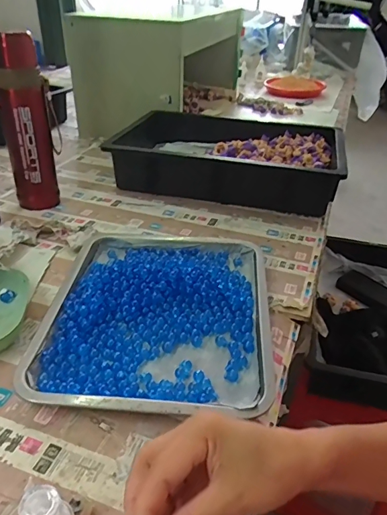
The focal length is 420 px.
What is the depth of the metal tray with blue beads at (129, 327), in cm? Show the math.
Edge pixels: (15, 371), (274, 371)
True size ≈ 32.3 cm
Size in the image = 274 - 15 = 259 px
Depth = focal length × true size / size in the image = 420 × 32.3 / 259 = 52.4 cm
